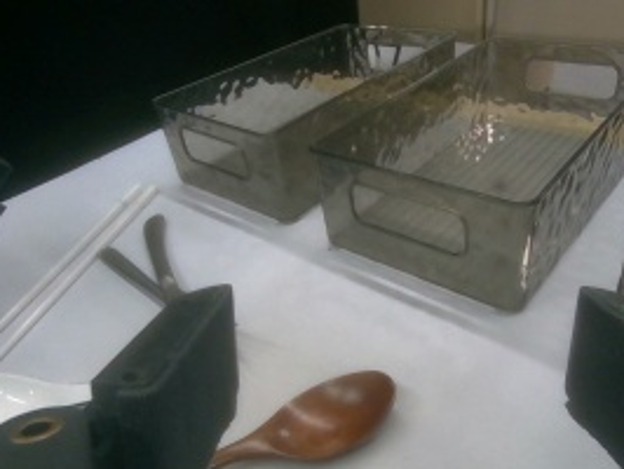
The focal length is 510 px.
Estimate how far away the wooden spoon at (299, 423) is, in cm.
24.7
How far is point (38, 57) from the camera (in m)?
0.61
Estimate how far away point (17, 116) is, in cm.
62.0
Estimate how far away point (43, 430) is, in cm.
6.3
